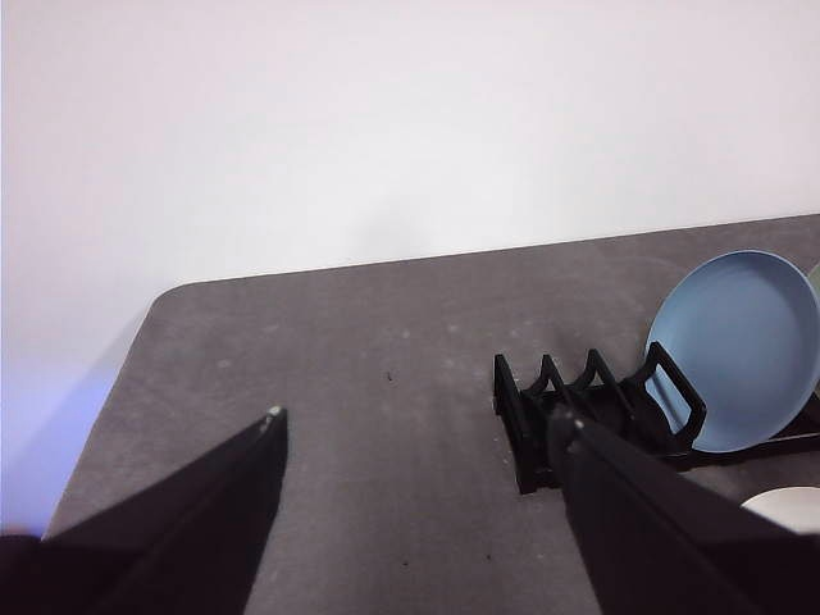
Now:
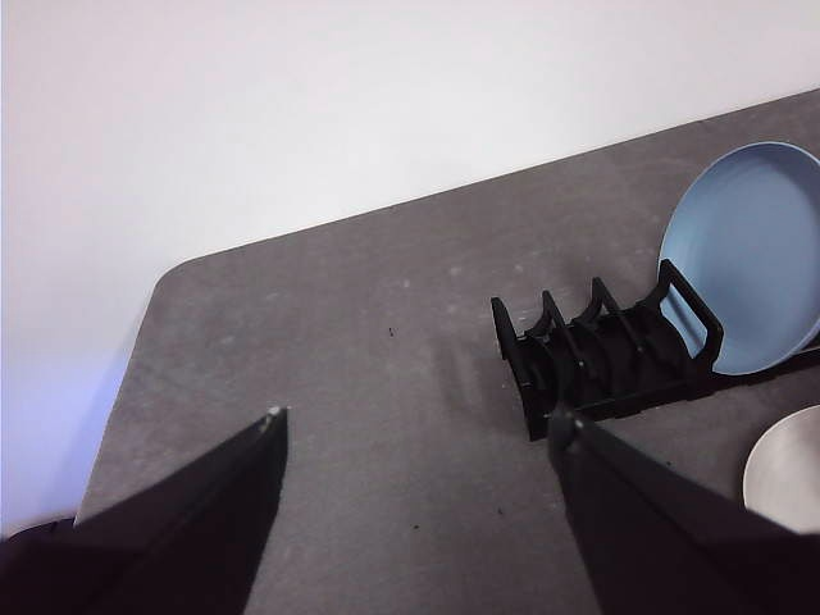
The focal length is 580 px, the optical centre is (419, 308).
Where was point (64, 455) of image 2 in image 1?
[9, 465]
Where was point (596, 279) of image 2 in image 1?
[593, 351]
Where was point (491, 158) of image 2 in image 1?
[493, 232]
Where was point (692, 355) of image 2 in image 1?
[674, 431]
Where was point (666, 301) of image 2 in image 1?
[651, 381]
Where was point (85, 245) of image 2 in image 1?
[90, 253]
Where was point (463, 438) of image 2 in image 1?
[455, 484]
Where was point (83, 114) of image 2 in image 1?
[123, 129]
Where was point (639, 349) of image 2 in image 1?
[631, 417]
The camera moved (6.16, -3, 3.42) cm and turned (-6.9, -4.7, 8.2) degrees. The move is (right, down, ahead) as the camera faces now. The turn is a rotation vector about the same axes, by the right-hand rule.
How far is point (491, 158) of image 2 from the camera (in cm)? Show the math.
Match in image 1: (493, 232)
Lens distortion: small
Corrected for the turn = (493, 232) rotated by (6.9, 4.7, -8.2) degrees = (527, 144)
Parallax in x = 527 - 491 = 36 px
Pixels from centre = 527 - 419 = 108 px
Depth = (focal length * move right - pixels from centre * move ahead) / parallax = (580 * 6.16 - 108 * 3.42) / 36 = (3572.8 - 369.36) / 36 = 3203.44 / 36 = 89.0 cm
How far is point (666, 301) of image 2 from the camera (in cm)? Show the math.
Match in image 1: (651, 381)
Lens distortion: small
Corrected for the turn = (651, 381) rotated by (6.9, 4.7, -8.2) degrees = (710, 274)
Parallax in x = 710 - 666 = 44 px
Pixels from centre = 710 - 419 = 291 px
Depth = (focal length * move right - pixels from centre * move ahead) / parallax = (580 * 6.16 - 291 * 3.42) / 44 = (3572.8 - 995.22) / 44 = 2577.58 / 44 = 58.6 cm
